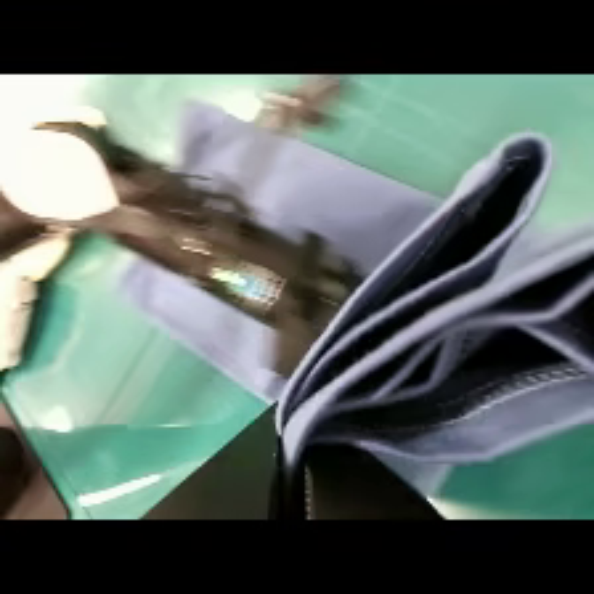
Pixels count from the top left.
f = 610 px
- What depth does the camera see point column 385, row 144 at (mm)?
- Looks like 500 millimeters.
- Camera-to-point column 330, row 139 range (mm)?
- 534 millimeters, roughly.
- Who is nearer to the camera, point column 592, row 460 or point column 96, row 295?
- That's point column 592, row 460.
